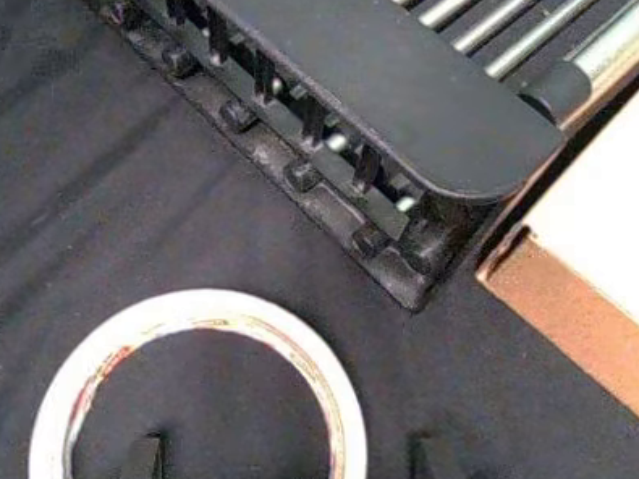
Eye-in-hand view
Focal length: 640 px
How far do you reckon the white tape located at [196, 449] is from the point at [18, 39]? The distance from the white tape located at [196, 449] to the point at [18, 39] is 0.174 m.
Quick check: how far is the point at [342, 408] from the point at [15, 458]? The vector from the point at [342, 408] to the point at [15, 458] has a length of 0.096 m.
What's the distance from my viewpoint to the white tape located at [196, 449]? In this image, the depth of the white tape located at [196, 449] is roughly 0.181 m.
